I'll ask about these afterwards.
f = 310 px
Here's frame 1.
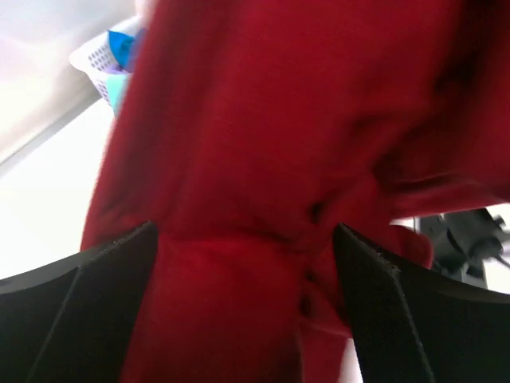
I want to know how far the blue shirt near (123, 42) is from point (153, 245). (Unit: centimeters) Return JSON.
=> {"result_cm": 64.6}
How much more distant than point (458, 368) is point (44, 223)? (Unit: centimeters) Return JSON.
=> {"result_cm": 41.1}
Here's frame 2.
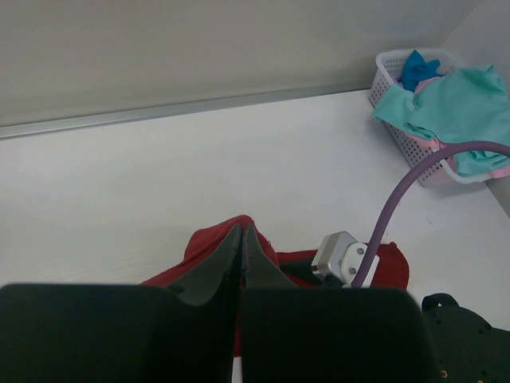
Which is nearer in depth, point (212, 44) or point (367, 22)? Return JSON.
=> {"result": "point (212, 44)"}
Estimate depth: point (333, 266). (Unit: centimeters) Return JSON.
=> {"result_cm": 25.0}
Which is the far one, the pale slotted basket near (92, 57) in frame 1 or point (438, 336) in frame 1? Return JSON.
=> {"result": "pale slotted basket near (92, 57) in frame 1"}
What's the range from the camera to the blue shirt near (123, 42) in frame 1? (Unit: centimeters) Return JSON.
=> {"result_cm": 64.1}
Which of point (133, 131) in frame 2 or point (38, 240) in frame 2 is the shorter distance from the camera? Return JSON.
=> {"result": "point (38, 240) in frame 2"}
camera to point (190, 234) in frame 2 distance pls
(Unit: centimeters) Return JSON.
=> {"result_cm": 52.1}
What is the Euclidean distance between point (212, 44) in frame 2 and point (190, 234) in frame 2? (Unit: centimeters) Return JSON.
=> {"result_cm": 32.8}
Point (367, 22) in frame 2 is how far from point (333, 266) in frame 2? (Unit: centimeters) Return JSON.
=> {"result_cm": 57.8}
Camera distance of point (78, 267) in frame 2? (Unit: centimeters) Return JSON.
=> {"result_cm": 45.7}
